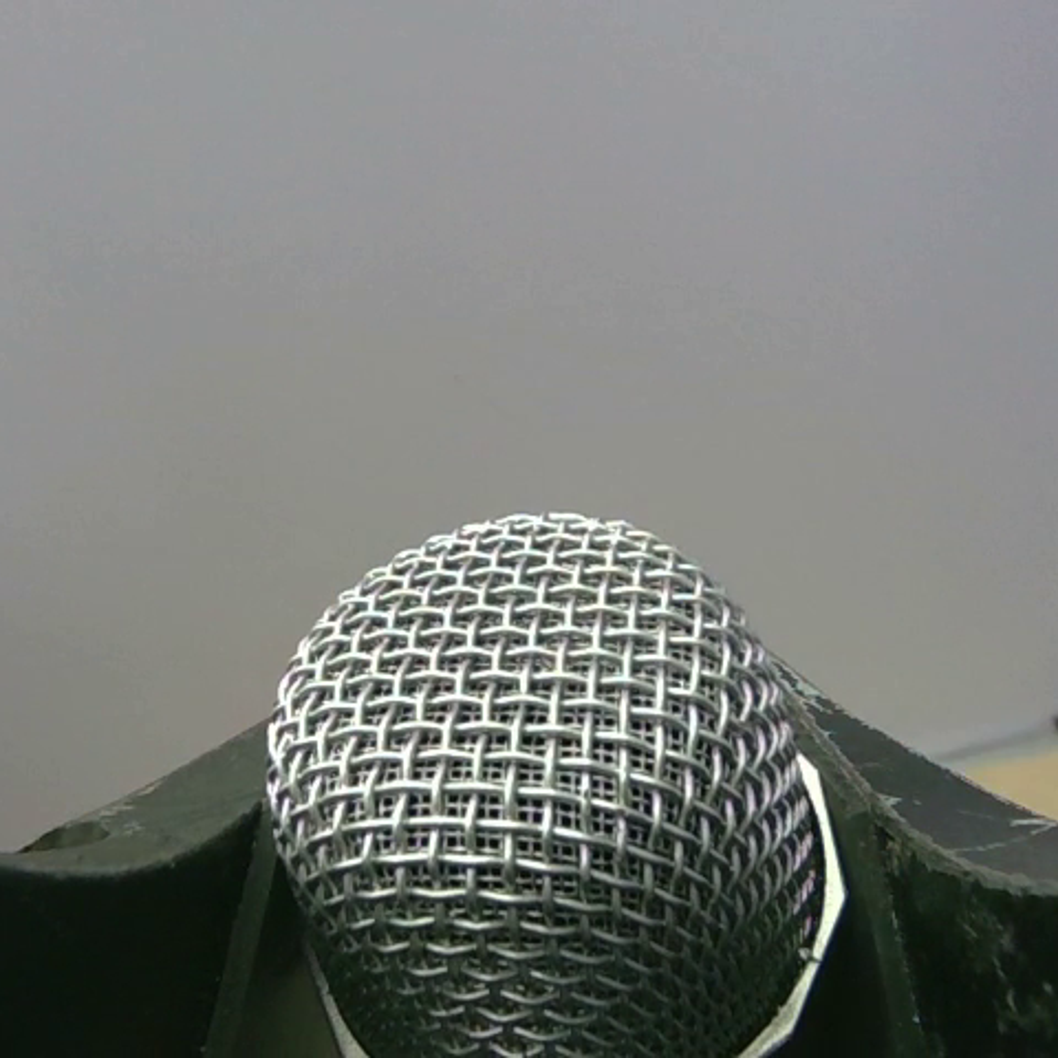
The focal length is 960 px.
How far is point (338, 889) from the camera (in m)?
0.075
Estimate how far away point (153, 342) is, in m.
0.657
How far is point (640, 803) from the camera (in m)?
0.073
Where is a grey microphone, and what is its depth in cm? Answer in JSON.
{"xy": [556, 849], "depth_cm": 7.1}
